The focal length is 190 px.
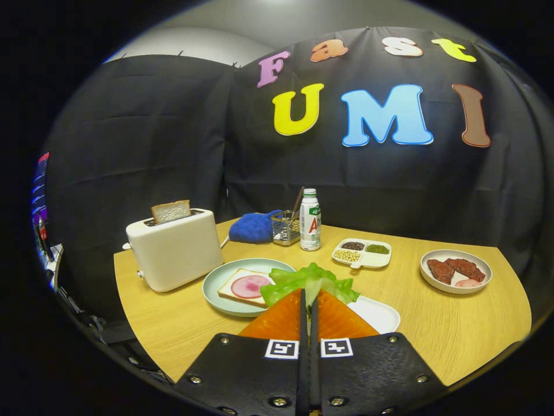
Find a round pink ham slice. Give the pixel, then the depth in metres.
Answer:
[251, 286], 0.336 metres

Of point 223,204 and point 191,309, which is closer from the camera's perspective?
point 191,309

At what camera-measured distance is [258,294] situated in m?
0.310

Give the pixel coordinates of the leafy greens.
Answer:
(308, 281)

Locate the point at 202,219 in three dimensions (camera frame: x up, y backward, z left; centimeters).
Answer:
(-2.9, -41.4, 17.4)

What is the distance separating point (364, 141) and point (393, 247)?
444mm

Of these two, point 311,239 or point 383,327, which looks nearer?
point 383,327

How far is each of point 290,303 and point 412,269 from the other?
1.331 feet

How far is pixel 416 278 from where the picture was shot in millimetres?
310

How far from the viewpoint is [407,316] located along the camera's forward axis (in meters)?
0.211

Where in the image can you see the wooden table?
(455, 329)

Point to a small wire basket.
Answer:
[285,227]

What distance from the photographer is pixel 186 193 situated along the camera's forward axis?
1.094 metres

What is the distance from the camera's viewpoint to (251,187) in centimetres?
105.9

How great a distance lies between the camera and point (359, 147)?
62.3 centimetres

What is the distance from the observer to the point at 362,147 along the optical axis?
0.615 m

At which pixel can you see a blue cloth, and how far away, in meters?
[252,227], 0.640 meters

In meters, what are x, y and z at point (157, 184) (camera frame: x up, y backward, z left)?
(0.162, -0.951, 0.720)

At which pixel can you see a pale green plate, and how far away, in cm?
[217,281], 38.3 cm

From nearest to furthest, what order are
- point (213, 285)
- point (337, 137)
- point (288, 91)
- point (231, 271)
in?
point (213, 285) → point (231, 271) → point (337, 137) → point (288, 91)

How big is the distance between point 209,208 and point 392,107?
1.191 metres

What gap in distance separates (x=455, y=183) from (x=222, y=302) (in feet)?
2.501

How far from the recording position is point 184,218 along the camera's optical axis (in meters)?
0.388
